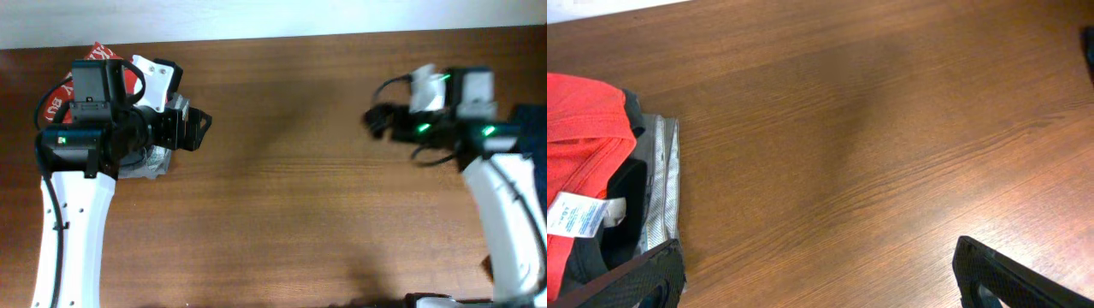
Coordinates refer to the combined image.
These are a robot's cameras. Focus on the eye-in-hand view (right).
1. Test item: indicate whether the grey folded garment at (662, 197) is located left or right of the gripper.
For the grey folded garment at (662, 197), it's left.
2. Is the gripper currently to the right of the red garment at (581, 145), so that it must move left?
yes
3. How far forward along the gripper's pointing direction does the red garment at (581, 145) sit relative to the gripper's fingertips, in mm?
158 millimeters forward.
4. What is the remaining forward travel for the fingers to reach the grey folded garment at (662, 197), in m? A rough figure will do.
Estimated 0.20 meters.
